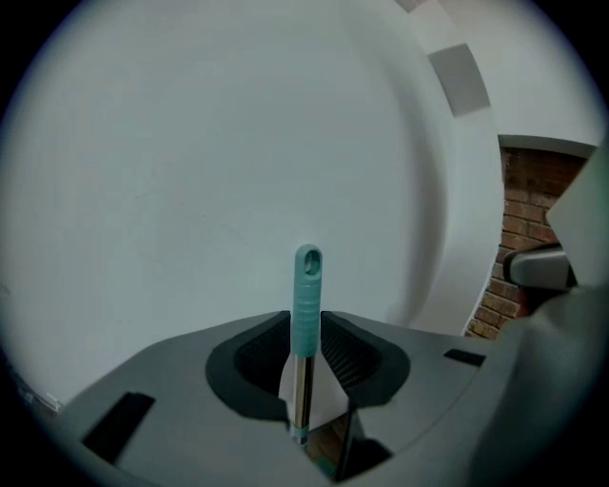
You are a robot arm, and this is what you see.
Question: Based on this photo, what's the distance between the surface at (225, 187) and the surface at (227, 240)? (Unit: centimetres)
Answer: 3.4

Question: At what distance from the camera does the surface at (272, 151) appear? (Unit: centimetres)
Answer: 8.9

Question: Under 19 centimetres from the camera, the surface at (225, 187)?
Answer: yep

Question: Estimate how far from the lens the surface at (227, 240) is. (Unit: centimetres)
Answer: 8.9

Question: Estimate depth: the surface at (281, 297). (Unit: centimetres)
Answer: 11.4

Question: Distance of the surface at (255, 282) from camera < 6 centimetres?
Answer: nope

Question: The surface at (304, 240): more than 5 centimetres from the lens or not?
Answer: yep

